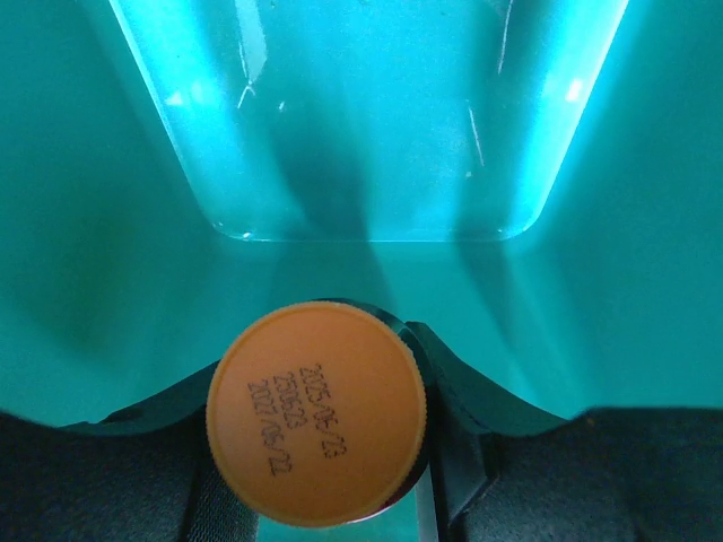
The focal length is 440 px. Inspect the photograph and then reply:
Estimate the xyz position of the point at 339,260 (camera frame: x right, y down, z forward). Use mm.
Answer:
(-12, -7, 195)

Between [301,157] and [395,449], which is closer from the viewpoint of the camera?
[395,449]

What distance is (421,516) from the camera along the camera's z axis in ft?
0.351

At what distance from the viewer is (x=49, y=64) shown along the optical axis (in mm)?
102

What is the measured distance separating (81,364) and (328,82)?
108 millimetres

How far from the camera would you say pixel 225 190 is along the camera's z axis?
0.580ft

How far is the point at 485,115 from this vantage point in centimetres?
14.9

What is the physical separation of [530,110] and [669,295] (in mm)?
73

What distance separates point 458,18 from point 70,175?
0.367 ft

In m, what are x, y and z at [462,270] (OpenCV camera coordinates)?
(0.041, -0.003, 0.190)

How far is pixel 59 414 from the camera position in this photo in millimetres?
107

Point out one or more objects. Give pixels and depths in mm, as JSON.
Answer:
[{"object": "orange-capped bottle", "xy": [318, 412], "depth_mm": 63}]

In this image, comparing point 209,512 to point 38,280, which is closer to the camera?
point 209,512

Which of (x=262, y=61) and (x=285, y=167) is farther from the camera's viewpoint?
(x=285, y=167)

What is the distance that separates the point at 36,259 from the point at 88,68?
0.053 metres

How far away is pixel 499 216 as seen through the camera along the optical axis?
0.185m

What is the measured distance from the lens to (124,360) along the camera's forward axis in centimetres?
13.3

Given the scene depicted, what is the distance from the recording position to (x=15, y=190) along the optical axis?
0.094m
